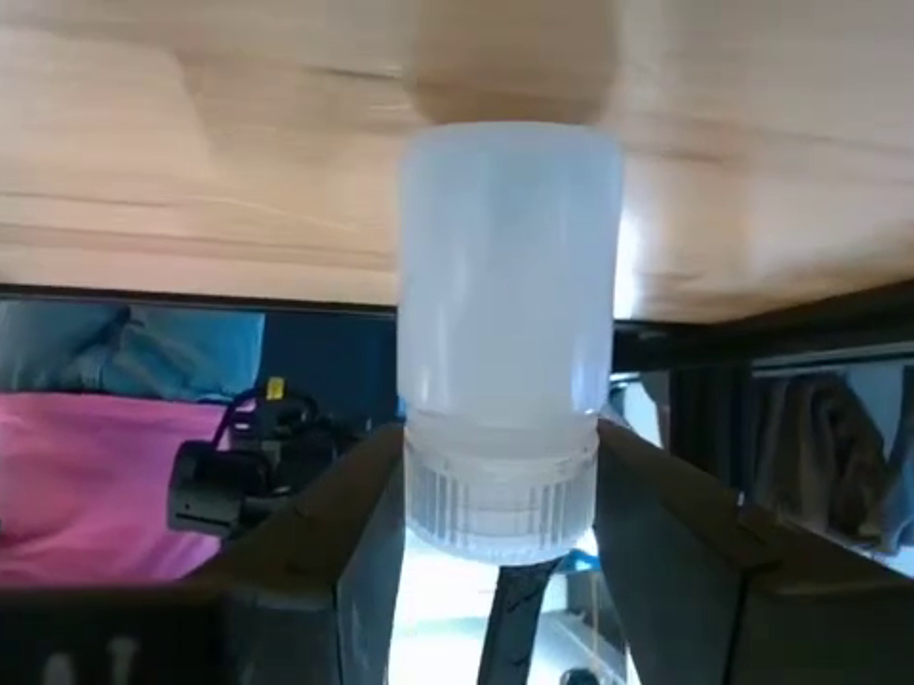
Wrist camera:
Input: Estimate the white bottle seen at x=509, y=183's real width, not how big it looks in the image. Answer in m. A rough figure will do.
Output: 0.03 m or so.
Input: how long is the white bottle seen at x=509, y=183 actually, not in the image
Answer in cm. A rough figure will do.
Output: It's about 6 cm long.
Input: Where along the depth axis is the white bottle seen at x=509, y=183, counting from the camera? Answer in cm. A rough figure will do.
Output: 9 cm or so.
